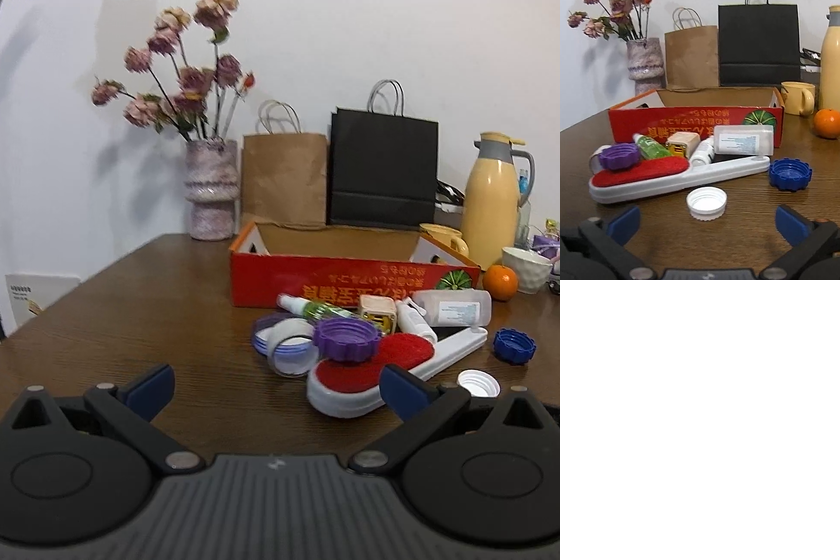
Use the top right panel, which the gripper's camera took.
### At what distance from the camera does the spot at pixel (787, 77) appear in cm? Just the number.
65

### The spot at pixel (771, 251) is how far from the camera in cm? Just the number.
17

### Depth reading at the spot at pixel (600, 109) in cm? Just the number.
102

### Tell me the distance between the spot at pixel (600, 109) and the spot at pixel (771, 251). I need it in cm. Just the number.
104

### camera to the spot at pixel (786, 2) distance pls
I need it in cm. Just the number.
66

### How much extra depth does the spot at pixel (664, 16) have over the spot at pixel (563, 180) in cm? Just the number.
47

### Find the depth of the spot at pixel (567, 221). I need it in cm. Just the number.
23

